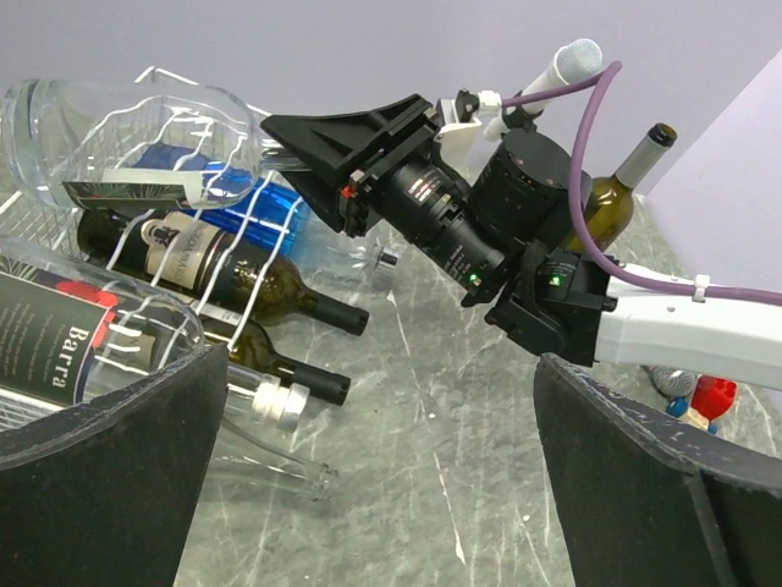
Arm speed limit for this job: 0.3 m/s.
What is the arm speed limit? The arm speed limit is 0.3 m/s.
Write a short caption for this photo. A robot arm with a black gripper reaches toward glass bottles on a white wire rack.
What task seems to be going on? handling bottles on a rack
By how much, and which way, is the cream label located at 177,251 off to the side of the gripper? 21.2 centimeters to the left
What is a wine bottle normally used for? storing and pouring wine
The cream label located at 177,251: still ahead of the fingertips after they advance 40 centimeters in the direction they face? no
